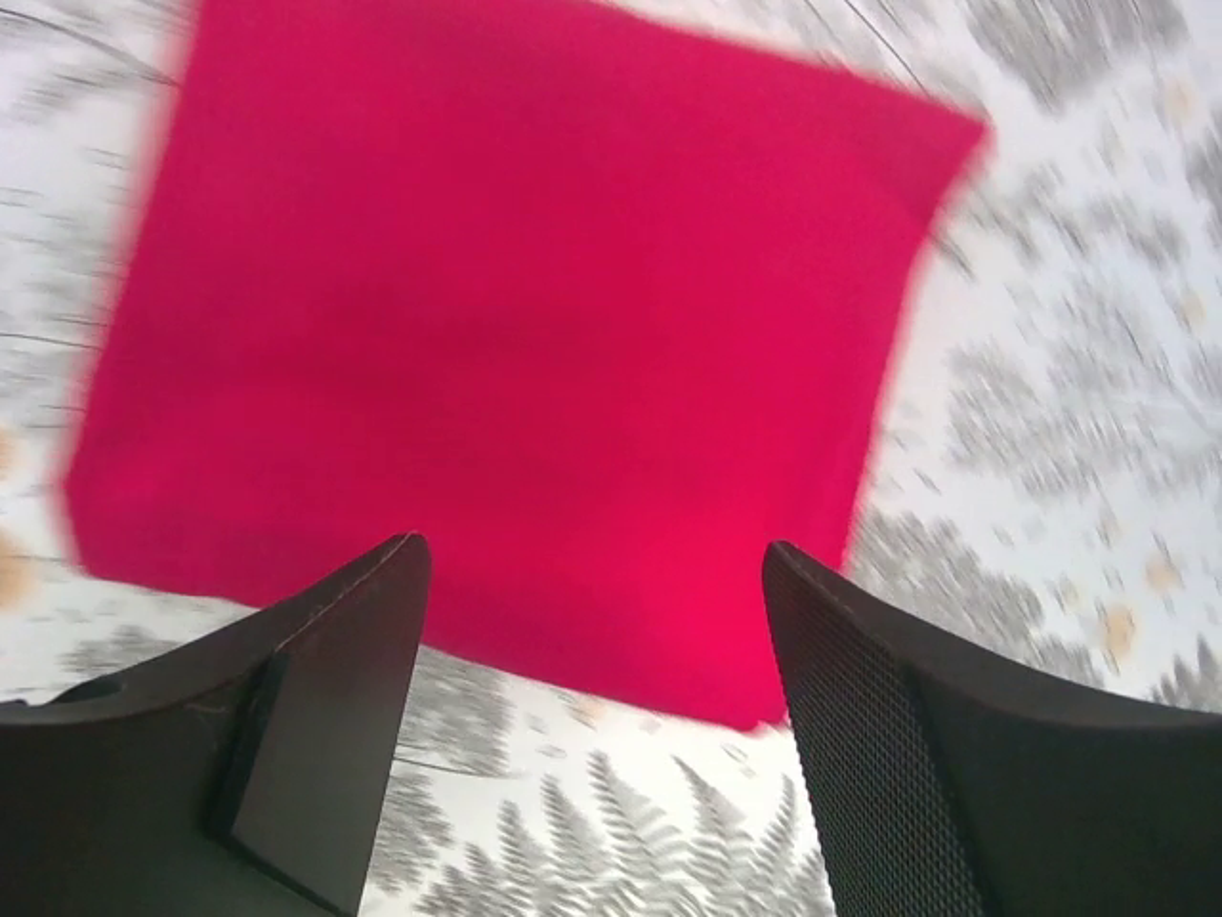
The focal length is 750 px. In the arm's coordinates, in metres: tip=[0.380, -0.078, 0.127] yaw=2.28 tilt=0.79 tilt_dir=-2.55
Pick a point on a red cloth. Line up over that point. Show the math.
Red cloth: at (524, 281)
Where the gripper would land: (558, 491)
Offset right in the image ≈ -0.011 m
Offset up in the image ≈ 0.069 m
Image right, in the arm's axes = (cos(yaw), sin(yaw)) = (cos(2.28), sin(2.28)) = (-0.651, 0.759)
Image up, in the arm's axes = (-sin(yaw), cos(yaw)) = (-0.759, -0.651)
Move = offset right × image right + offset up × image up = -0.011 × (-0.651, 0.759) + 0.069 × (-0.759, -0.651) = (-0.045, -0.053) m
Target = tip + move = (0.380, -0.078) + (-0.045, -0.053) = (0.335, -0.131) m
Length of the move = √((-0.045)² + (-0.053)²) = 0.070 m
Lined up to begin with (within 0.02 m)? 0.070 ≥ 0.02, so no
